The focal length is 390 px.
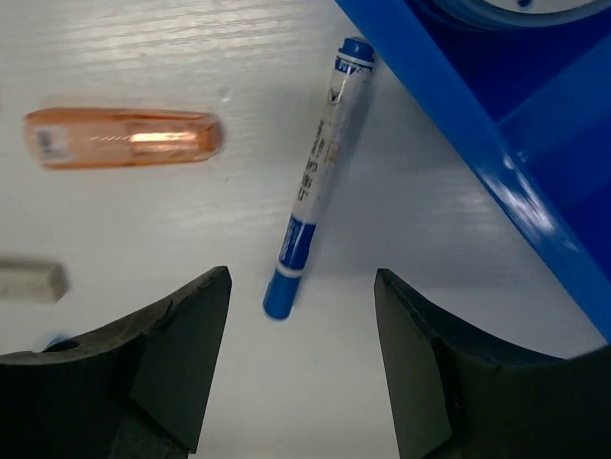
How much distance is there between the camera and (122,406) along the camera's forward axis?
71 mm

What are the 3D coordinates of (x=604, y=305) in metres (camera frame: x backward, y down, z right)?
(-0.115, 0.023, 0.091)

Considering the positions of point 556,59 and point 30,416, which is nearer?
point 30,416

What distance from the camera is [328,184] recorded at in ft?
0.622

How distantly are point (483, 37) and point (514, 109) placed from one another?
34mm

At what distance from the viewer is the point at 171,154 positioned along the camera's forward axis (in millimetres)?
185

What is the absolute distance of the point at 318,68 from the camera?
172mm

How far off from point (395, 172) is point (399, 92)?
0.037 metres

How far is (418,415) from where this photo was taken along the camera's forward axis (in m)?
0.085

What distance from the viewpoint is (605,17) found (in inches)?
5.90

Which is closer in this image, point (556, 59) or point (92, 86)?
point (556, 59)

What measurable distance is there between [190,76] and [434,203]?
0.131 meters

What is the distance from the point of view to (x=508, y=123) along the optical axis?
172 millimetres

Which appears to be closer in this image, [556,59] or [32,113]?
[556,59]

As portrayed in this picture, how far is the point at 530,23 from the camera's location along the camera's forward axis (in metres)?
0.099

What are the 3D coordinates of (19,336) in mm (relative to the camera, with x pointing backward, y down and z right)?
(-262, 71, -189)

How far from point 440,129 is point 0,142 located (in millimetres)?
215
